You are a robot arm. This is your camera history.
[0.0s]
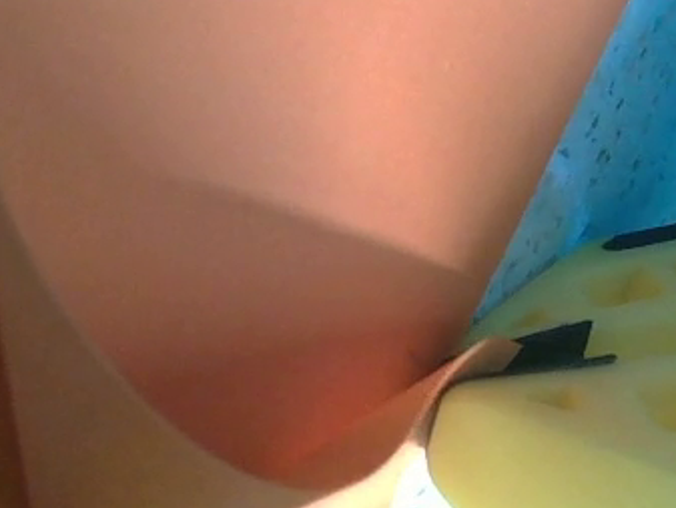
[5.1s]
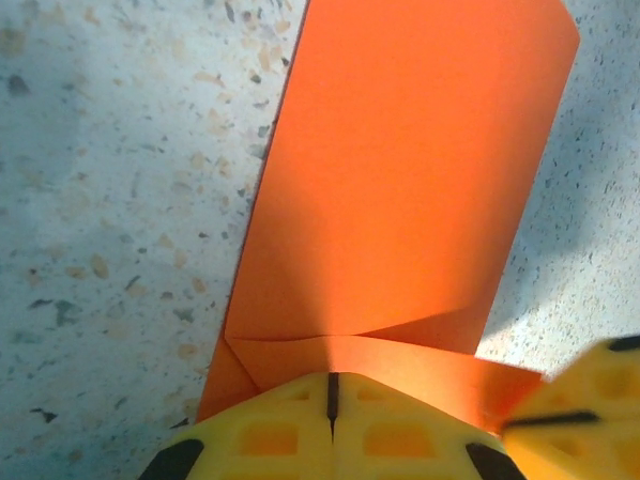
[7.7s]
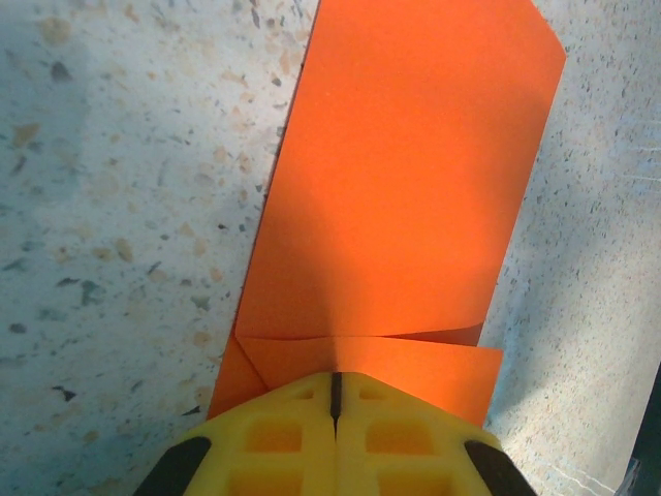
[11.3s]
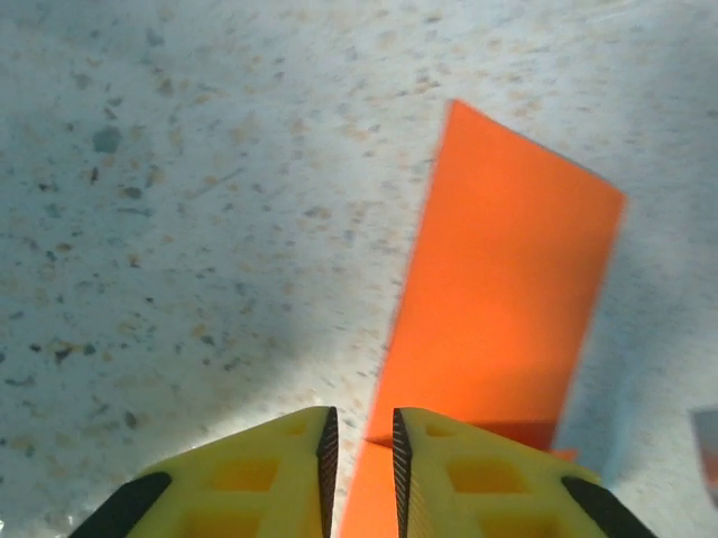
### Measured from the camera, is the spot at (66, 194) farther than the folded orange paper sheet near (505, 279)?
no

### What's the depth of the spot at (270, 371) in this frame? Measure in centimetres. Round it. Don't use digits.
ten centimetres

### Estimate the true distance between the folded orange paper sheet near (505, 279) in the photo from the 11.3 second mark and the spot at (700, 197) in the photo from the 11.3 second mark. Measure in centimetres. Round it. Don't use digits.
fifteen centimetres

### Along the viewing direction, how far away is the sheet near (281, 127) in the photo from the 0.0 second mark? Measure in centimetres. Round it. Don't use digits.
seven centimetres

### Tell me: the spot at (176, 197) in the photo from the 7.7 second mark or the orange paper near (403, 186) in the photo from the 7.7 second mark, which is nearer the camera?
the spot at (176, 197) in the photo from the 7.7 second mark

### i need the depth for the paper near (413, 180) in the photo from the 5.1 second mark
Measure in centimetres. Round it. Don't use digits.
ten centimetres

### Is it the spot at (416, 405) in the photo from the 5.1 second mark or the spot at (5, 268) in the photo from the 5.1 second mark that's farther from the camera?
the spot at (416, 405) in the photo from the 5.1 second mark

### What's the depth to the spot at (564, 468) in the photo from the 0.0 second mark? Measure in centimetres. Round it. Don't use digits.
nine centimetres

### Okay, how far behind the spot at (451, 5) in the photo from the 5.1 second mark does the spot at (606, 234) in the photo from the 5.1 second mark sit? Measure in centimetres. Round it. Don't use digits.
eleven centimetres

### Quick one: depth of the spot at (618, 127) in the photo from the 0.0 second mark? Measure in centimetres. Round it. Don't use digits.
thirteen centimetres

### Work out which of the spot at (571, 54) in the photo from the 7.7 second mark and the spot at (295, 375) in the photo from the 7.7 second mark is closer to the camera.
the spot at (295, 375) in the photo from the 7.7 second mark

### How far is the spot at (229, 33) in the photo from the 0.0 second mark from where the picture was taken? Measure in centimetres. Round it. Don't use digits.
six centimetres

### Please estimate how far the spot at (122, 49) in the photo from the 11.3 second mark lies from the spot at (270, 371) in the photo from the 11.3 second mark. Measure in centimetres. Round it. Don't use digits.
seven centimetres

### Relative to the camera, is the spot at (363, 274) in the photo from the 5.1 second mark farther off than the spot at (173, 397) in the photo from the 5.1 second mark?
yes

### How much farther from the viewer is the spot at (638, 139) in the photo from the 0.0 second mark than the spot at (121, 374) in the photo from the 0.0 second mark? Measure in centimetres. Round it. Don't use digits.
seven centimetres

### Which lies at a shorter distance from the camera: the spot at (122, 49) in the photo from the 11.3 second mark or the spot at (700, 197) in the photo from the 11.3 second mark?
the spot at (122, 49) in the photo from the 11.3 second mark

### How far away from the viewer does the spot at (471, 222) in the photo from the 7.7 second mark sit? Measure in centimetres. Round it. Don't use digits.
twelve centimetres

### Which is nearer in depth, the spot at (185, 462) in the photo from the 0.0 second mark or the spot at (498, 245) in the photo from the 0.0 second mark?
the spot at (185, 462) in the photo from the 0.0 second mark

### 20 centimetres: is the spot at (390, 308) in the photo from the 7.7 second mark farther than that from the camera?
no

